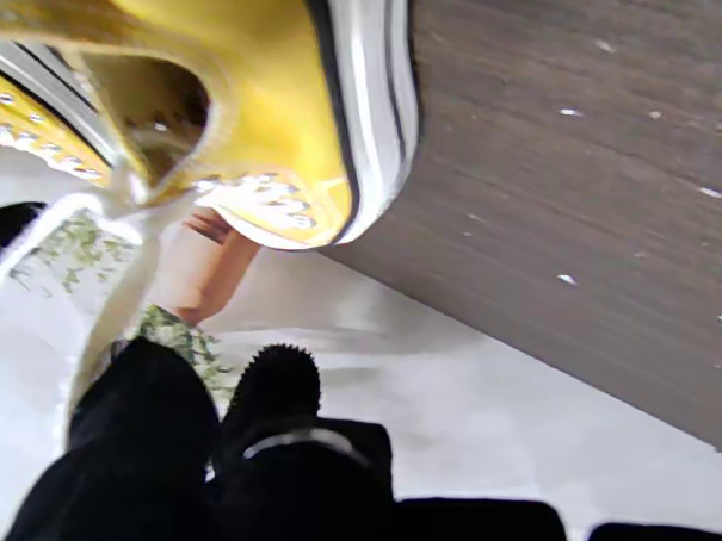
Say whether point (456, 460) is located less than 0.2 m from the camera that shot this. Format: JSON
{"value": false}

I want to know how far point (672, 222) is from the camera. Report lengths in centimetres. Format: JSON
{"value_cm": 18.4}

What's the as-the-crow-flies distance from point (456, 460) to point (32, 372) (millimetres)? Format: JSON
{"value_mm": 386}

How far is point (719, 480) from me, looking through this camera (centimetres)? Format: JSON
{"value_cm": 38.9}

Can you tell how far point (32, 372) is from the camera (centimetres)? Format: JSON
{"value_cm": 56.7}

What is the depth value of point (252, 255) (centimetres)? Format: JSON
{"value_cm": 54.8}

